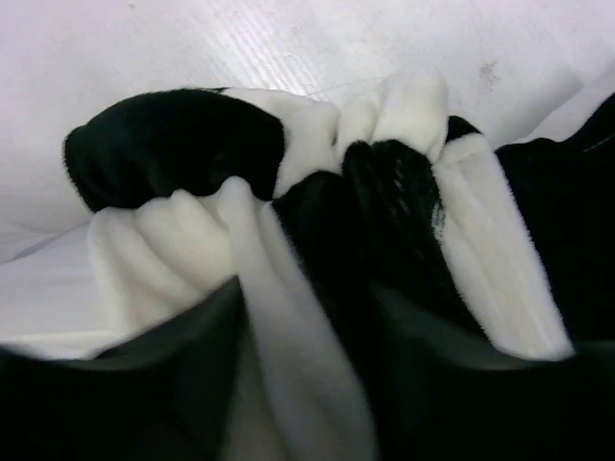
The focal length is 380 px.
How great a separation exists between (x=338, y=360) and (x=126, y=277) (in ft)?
0.256

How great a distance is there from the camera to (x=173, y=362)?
0.227 ft

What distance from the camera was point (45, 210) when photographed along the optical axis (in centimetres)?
27.9

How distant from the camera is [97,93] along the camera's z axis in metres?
0.265

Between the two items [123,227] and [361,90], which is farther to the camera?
[361,90]

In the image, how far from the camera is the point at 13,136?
27.0 cm

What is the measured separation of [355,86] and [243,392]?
0.708ft

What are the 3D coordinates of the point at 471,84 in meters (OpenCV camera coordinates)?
(0.115, -0.102, 0.264)

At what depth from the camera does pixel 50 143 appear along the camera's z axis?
0.271 metres

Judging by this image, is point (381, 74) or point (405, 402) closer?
point (405, 402)

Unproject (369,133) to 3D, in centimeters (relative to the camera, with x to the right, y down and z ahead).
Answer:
(2.4, -3.7, 14.4)

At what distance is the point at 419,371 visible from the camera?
67mm

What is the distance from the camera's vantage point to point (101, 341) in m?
0.122

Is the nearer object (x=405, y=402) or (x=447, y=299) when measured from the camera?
(x=405, y=402)

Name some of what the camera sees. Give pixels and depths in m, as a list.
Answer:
- pillowcase (288, 192): 0.142 m

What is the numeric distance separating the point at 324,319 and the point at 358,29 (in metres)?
0.216

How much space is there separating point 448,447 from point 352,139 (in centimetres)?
10.9

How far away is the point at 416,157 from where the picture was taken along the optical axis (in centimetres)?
13.8
